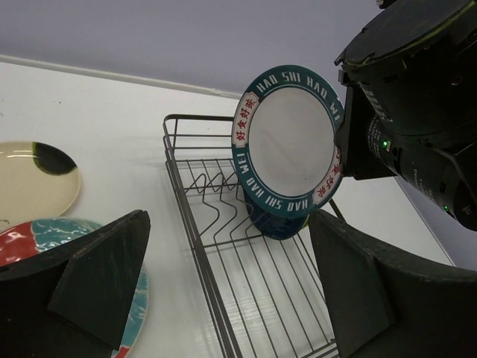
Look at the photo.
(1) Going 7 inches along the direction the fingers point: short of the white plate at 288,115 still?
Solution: Yep.
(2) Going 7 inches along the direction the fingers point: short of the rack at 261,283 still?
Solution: Nope.
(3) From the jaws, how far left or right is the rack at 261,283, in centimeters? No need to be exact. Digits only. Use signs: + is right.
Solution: 4
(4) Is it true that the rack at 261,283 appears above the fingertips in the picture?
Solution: Nope.
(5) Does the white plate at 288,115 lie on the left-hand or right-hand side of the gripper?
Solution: right
